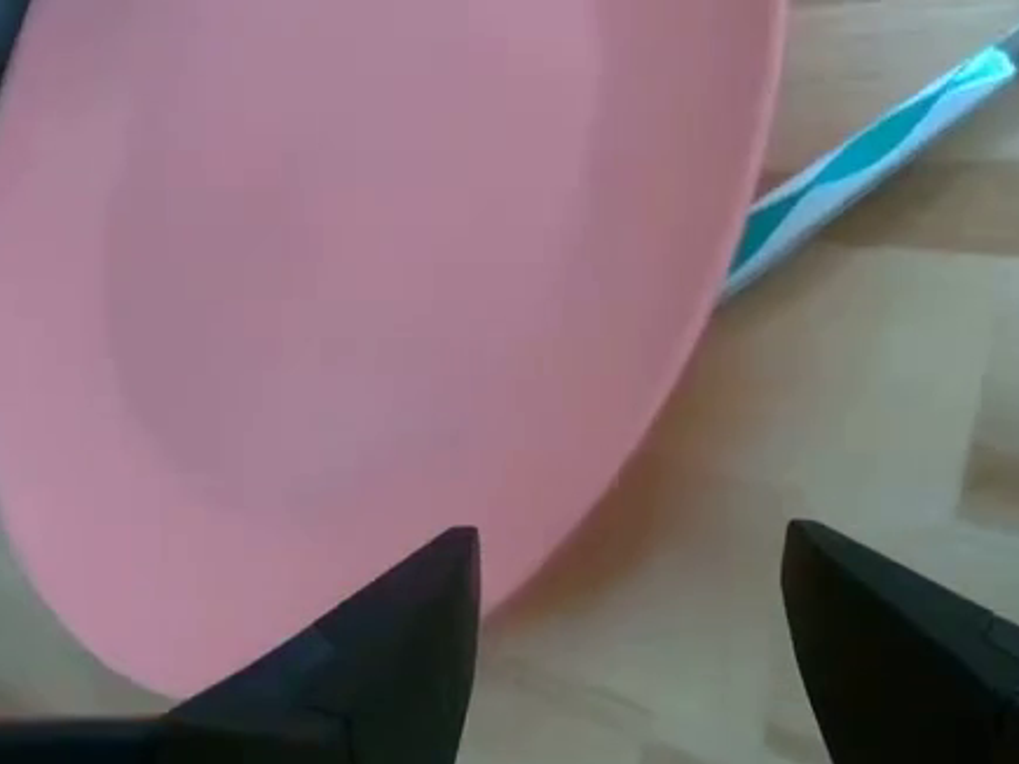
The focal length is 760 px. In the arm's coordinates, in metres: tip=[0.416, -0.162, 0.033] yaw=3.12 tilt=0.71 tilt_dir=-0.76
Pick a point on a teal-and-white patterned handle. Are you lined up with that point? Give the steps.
Teal-and-white patterned handle: at (816, 195)
Spot straight below the gripper: (725, 540)
Error right in the picture ~ 0.021 m
Error up in the picture ~ 0.058 m
Picture right, in the arm's axes = (cos(yaw), sin(yaw)) = (cos(3.12), sin(3.12)) = (-1.000, 0.022)
Picture up, in the arm's axes = (-sin(yaw), cos(yaw)) = (-0.022, -1.000)
Move = error right * picture right + error up * picture up = 0.021 * (-1.000, 0.022) + 0.058 * (-0.022, -1.000) = (-0.022, -0.058) m
Goal = tip + move = (0.416, -0.162) + (-0.022, -0.058) = (0.394, -0.220) m
Length of the move = sqrt((-0.022)**2 + (-0.058)**2) = 0.062 m
Lined up (within 0.02 m)? 0.062 >= 0.02, so no
